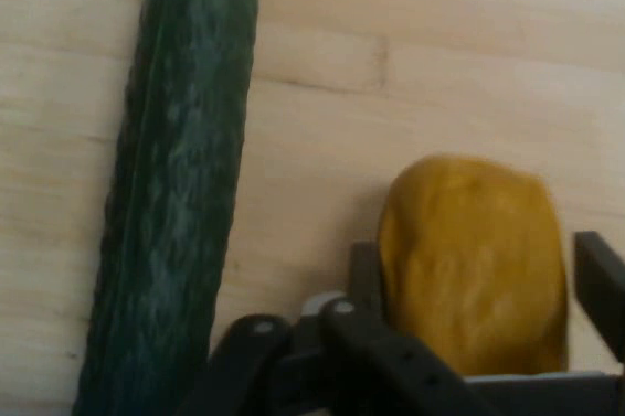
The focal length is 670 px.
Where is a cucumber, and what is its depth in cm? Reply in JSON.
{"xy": [176, 193], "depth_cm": 19.9}
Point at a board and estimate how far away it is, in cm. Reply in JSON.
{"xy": [443, 62], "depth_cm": 25.7}
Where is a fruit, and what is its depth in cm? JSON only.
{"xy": [475, 216], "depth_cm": 17.1}
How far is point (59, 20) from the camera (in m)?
0.250
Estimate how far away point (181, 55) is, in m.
0.210
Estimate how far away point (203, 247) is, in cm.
20.1
